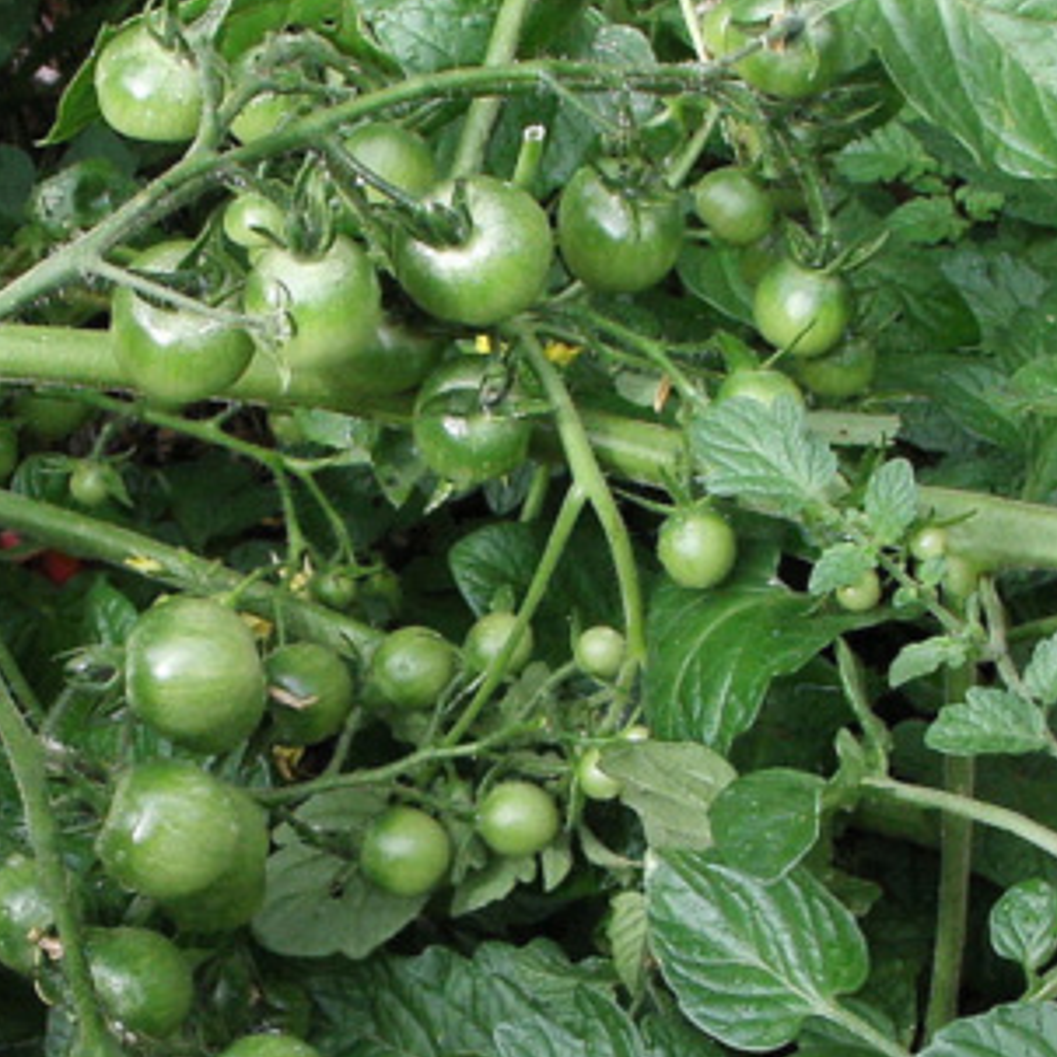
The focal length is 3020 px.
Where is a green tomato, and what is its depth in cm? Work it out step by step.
Location: (481, 253)
Edge pixels: (414, 299), (544, 211)
Span in the image = √((544 - 414)² + (299 - 211)²) = 157 px
Real span ≈ 2.4 cm
Distance from the camera = focal length · real span / span in the image = 3020 · 2.4 / 157 = 46.2 cm
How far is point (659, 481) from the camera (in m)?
0.532
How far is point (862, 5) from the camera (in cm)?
49.6
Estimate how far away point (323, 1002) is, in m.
0.561
